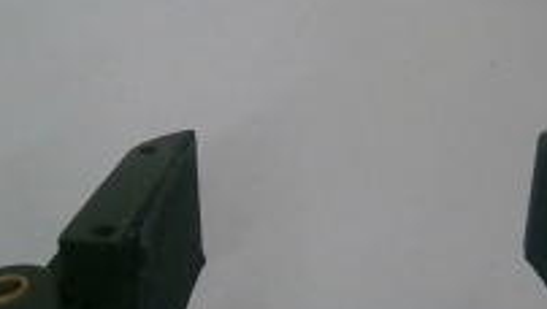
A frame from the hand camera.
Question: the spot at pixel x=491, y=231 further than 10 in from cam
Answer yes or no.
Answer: no

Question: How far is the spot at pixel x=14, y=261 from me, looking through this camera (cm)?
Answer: approximately 15.4 cm

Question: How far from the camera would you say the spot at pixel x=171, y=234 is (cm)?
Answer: approximately 8.8 cm

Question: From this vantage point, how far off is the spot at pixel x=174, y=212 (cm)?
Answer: approximately 9.1 cm

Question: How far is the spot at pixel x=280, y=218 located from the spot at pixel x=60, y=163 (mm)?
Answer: approximately 66 mm

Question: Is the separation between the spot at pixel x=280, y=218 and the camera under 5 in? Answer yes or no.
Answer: no

